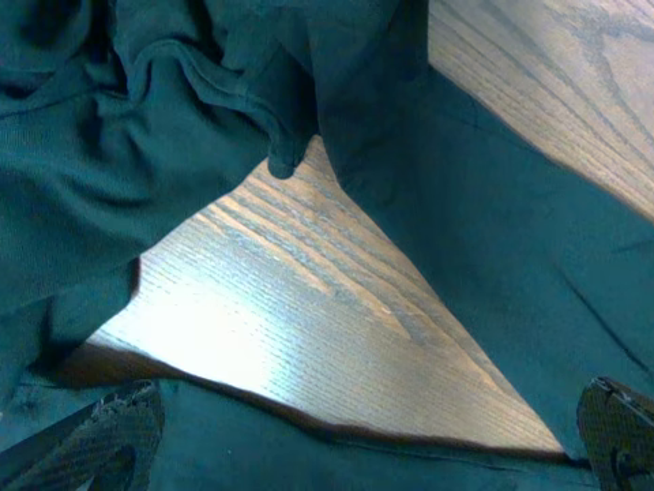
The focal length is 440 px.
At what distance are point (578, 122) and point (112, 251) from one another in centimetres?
31.4

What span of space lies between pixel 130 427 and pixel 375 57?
0.821 ft

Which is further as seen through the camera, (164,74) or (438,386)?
(438,386)

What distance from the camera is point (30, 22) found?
21.2 centimetres

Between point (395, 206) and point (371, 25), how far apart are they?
112 mm

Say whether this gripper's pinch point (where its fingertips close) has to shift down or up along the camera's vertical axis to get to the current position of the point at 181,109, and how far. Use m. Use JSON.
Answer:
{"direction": "up", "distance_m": 0.108}

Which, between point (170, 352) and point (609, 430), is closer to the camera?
point (609, 430)

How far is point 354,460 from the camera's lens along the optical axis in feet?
0.960

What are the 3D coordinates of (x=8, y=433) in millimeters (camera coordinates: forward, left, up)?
(257, 171, -102)

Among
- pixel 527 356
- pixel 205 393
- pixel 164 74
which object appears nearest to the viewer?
pixel 164 74

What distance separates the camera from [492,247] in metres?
0.295

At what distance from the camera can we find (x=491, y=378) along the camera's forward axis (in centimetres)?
30.0

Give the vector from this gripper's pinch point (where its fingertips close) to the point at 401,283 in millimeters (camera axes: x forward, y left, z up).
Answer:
(197, -41, 9)

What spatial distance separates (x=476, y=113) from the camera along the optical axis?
0.956ft

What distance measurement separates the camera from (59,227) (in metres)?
0.246

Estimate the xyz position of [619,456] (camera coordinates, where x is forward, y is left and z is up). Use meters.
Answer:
(0.077, -0.055, -0.040)

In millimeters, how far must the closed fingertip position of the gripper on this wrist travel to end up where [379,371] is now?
207

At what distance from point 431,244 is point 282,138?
121mm

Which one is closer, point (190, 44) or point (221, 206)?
point (190, 44)

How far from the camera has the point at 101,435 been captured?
0.079 m

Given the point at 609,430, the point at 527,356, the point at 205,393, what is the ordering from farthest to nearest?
the point at 527,356, the point at 205,393, the point at 609,430

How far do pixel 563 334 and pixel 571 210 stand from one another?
0.089 m

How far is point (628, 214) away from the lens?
302 millimetres

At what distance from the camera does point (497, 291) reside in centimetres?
29.7

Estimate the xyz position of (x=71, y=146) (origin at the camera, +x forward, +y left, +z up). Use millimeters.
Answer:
(236, 128, 50)

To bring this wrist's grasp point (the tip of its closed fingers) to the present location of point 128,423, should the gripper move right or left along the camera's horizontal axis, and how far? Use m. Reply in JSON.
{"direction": "left", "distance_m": 0.046}

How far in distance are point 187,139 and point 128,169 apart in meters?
0.035
